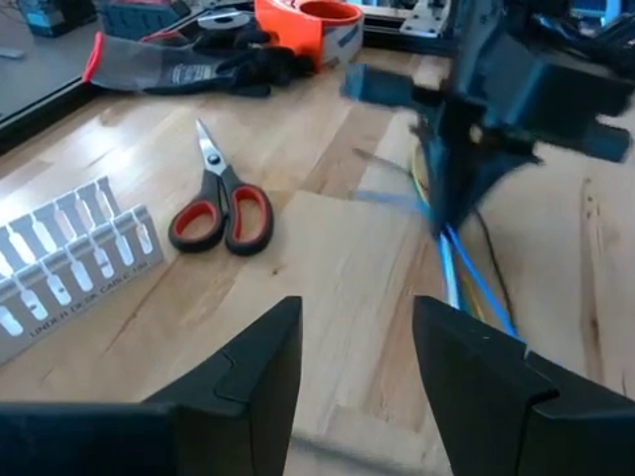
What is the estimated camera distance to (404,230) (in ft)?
1.031

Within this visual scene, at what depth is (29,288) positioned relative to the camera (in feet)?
0.752

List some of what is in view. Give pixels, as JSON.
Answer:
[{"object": "cables", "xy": [483, 286]}]

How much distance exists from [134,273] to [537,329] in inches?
9.99

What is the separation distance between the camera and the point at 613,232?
0.312 metres

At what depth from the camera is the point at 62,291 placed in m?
0.245

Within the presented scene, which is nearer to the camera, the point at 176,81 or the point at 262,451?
the point at 262,451

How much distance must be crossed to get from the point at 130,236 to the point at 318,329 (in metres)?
0.129

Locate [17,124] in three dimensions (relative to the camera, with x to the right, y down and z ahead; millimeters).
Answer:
(-286, -108, 405)

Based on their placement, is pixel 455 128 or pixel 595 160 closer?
pixel 455 128

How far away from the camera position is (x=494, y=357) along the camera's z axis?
71 millimetres

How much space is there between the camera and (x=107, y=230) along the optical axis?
0.250m

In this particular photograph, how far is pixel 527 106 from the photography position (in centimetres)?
20.7

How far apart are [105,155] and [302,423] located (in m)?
0.310

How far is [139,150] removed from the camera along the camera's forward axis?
0.398 metres

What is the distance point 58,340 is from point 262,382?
0.238 metres

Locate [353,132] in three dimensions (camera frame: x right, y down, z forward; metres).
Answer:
(0.035, -0.102, 0.417)

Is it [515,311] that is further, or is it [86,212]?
[86,212]
